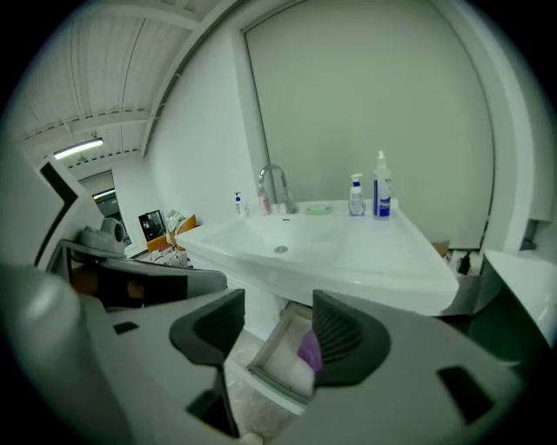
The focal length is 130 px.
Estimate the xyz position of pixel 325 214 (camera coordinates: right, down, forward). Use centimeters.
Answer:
(20.1, -4.6, 55.3)

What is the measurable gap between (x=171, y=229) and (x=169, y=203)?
2.736 feet

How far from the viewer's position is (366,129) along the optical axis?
0.547 metres

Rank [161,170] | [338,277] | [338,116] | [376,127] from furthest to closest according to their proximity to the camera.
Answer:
1. [161,170]
2. [338,116]
3. [376,127]
4. [338,277]

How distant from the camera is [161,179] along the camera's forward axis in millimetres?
1950

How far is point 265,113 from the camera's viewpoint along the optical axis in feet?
2.578

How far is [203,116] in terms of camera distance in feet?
2.855

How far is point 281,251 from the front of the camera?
1.997 feet

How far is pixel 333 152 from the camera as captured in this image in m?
0.686

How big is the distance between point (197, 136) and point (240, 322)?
4.846 feet

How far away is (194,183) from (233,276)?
127.6cm

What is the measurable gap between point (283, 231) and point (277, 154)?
0.574 m

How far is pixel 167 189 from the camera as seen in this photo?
187.2 cm

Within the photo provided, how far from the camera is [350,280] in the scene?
178mm

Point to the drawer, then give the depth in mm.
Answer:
[271,345], 298 mm

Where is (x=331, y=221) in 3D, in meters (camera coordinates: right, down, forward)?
(0.215, -0.015, 0.528)

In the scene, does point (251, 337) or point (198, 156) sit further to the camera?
point (198, 156)

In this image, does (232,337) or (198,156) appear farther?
(198,156)
